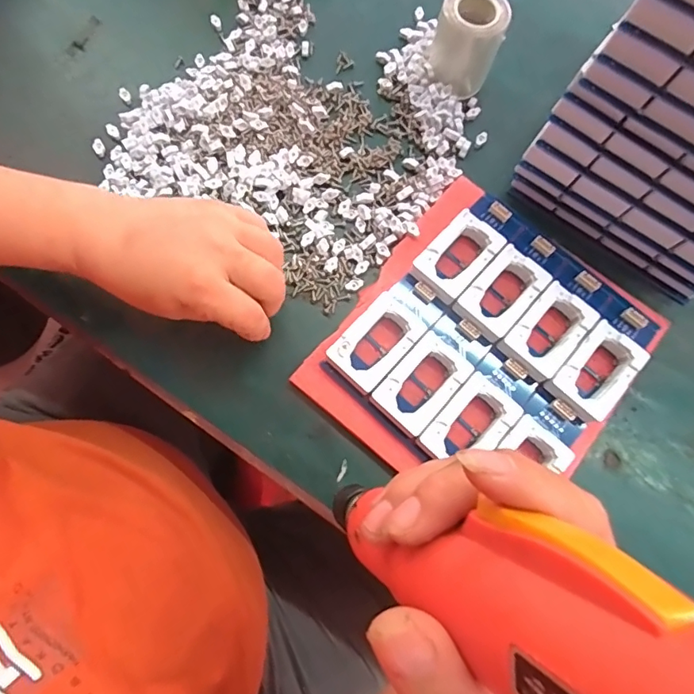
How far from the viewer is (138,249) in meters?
0.281

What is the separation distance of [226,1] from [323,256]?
0.264 m

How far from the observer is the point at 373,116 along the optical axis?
15.95 inches

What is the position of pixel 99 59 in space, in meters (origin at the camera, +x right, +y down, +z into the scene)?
(-0.214, -0.248, 0.407)

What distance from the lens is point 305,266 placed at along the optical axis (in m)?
0.366

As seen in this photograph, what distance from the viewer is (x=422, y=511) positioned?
0.173 metres

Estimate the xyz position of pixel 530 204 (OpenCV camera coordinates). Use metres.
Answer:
(0.147, -0.116, 0.399)

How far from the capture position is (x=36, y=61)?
0.399 meters

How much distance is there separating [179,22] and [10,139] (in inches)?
6.91

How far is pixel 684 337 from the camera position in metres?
0.383

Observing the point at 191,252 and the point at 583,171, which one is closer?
the point at 191,252

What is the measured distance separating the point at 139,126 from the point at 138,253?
0.164 meters

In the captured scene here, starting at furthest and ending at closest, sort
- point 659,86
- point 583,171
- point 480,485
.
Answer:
point 583,171 > point 659,86 > point 480,485

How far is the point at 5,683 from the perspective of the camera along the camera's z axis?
0.702 feet

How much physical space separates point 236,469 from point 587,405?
398mm

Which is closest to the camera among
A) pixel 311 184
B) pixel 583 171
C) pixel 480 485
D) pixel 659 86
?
pixel 480 485

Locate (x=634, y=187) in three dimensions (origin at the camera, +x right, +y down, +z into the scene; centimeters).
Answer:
(19.3, -10.8, 33.6)

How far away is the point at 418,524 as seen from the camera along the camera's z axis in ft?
0.563

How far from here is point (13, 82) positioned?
1.297 ft

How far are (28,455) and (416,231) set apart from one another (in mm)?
303

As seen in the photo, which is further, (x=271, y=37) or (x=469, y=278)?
(x=271, y=37)

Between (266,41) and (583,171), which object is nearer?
(583,171)

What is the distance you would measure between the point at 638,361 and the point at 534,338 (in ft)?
0.220
